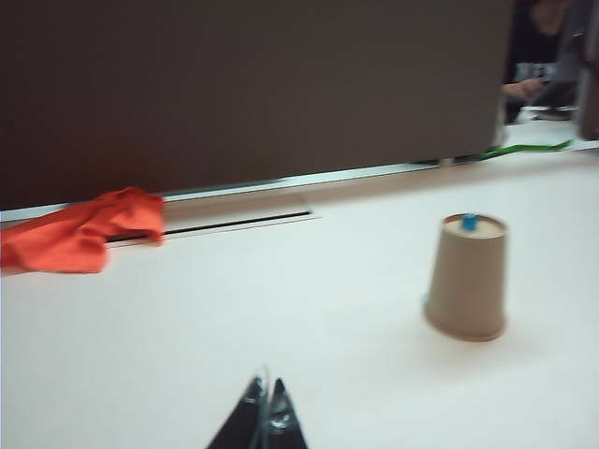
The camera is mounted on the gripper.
- What is the true length of the paper cup, not its size in pixels? Tell me briefly.
- close to 4.2 in
- depth from camera for the paper cup
Answer in a sentence.
- The paper cup sits about 13.7 in away.
